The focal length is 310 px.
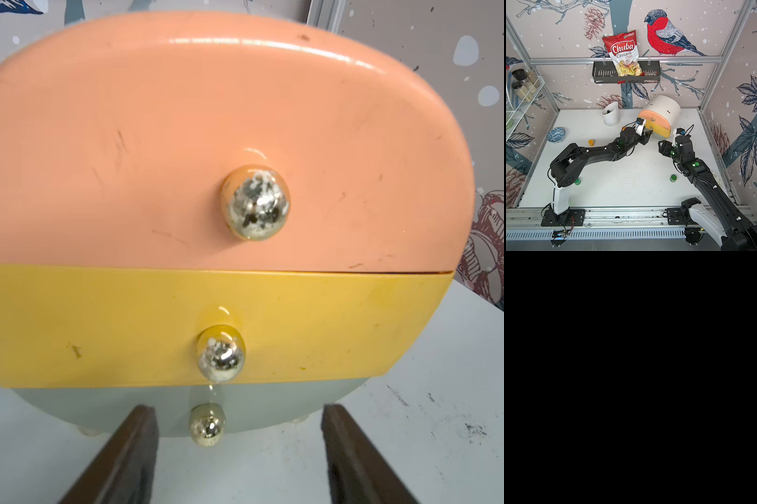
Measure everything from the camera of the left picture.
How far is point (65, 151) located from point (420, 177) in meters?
0.114

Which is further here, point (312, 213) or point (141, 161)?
point (312, 213)

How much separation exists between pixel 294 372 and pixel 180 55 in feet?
0.493

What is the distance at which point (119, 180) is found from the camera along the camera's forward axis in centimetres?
9.2

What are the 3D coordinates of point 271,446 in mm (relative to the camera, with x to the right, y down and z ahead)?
(15, 141, 251)

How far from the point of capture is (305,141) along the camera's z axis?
9.5 centimetres

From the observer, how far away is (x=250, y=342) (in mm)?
152

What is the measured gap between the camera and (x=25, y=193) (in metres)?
0.092

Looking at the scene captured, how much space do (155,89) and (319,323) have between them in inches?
4.51

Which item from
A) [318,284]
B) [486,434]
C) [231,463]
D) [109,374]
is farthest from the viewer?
[486,434]

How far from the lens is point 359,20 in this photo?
0.488m

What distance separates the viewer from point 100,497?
6.3 centimetres

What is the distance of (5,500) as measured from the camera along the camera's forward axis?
0.653 ft

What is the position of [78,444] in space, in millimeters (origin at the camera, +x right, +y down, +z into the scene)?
(-125, 129, 227)

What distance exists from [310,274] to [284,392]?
9.2 cm

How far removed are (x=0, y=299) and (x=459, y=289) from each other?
48.4cm

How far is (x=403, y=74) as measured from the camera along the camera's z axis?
0.092 meters

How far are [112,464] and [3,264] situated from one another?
0.075m

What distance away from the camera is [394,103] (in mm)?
94

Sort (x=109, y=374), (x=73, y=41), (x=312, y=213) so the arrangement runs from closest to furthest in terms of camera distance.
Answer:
(x=73, y=41) → (x=312, y=213) → (x=109, y=374)

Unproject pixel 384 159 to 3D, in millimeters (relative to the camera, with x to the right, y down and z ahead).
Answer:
(43, -28, 104)

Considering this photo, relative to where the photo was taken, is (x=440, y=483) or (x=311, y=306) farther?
(x=440, y=483)

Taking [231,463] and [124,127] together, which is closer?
[124,127]
